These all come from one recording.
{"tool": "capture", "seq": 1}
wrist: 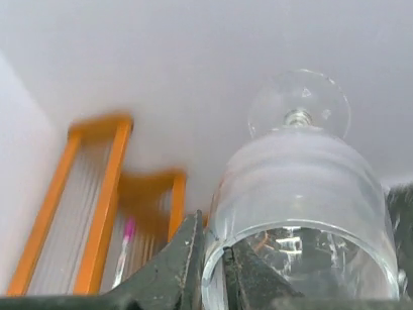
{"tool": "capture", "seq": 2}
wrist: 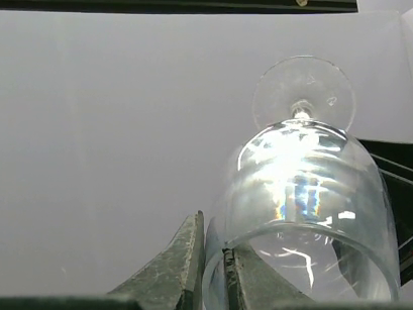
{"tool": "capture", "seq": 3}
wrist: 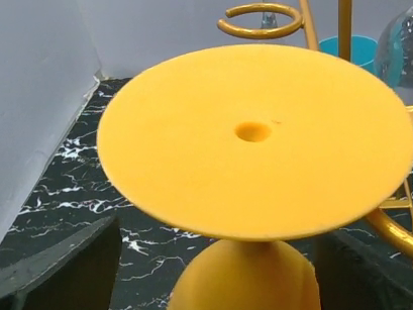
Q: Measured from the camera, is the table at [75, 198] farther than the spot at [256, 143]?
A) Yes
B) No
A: A
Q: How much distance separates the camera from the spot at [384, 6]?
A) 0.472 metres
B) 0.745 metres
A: B
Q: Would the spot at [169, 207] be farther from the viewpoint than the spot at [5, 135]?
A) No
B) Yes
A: A
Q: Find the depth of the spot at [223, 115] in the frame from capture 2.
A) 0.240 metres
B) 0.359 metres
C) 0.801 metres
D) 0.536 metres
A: C
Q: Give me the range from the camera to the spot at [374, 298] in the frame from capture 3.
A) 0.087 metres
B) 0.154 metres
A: A
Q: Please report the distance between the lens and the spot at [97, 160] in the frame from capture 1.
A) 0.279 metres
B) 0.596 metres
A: B
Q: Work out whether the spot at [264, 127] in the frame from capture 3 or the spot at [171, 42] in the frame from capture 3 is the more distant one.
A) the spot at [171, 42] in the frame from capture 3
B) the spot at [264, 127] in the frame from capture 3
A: A
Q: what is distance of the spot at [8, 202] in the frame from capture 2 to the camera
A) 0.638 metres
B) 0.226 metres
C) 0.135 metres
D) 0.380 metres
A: A
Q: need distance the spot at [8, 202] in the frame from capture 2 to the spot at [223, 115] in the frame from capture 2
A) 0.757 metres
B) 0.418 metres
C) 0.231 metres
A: B
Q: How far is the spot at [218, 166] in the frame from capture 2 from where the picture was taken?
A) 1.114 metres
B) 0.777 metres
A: B
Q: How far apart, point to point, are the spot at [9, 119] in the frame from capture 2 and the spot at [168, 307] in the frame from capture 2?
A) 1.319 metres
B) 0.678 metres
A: B
